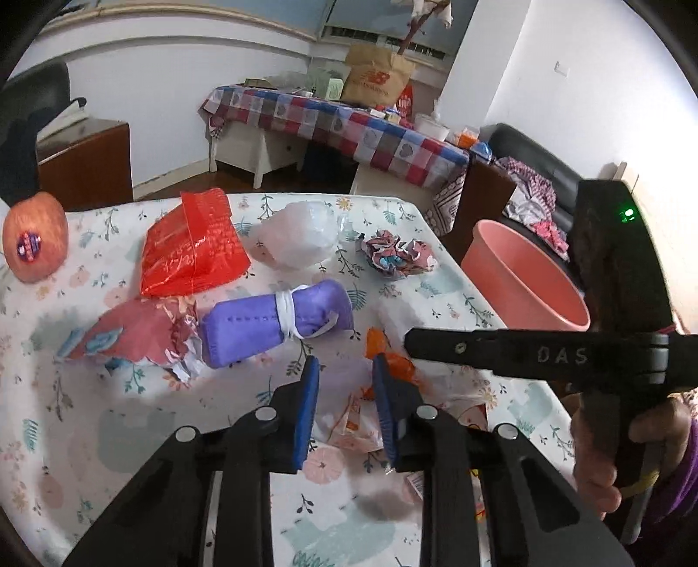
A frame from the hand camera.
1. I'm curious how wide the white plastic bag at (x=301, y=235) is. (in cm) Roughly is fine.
6 centimetres
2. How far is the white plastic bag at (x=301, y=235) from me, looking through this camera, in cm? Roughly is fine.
20 centimetres
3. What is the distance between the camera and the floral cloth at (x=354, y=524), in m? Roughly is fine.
0.10 metres
